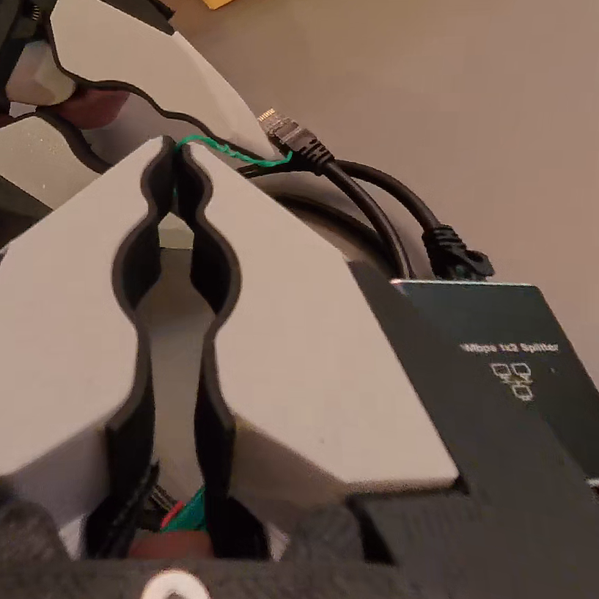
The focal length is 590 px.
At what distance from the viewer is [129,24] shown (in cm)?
18.0

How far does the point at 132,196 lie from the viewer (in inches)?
4.09

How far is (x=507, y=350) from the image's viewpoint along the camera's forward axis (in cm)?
18.1

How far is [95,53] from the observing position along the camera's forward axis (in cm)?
18.2

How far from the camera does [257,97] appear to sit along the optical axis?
0.290 m

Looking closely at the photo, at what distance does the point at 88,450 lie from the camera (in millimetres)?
68
